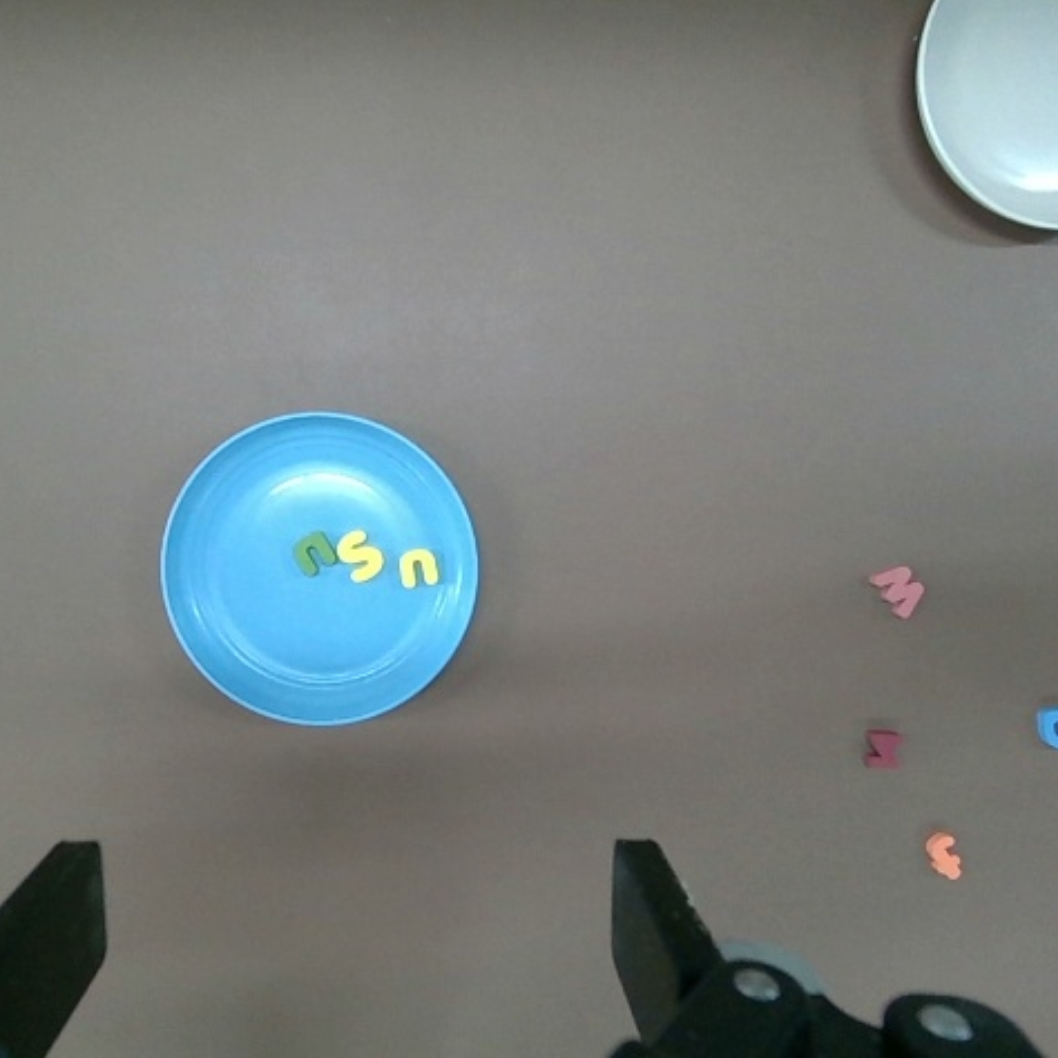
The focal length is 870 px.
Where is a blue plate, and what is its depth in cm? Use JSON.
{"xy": [322, 550], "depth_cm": 55.5}
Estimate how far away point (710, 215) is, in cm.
55.5
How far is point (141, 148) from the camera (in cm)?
54.1
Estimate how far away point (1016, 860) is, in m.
0.595
